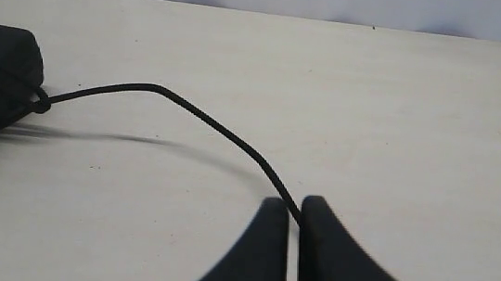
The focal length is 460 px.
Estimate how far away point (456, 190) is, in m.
0.423
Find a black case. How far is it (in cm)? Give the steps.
Pixel: (13, 51)
Opposite edges: (14, 28), (14, 121)
Size in pixels = 121 - 28 = 93 px
Real size ≈ 8.6 cm
Depth = focal length * real size / size in pixels = 460 * 8.6 / 93 = 42.5 cm
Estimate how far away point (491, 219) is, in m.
0.398
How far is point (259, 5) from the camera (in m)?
0.707
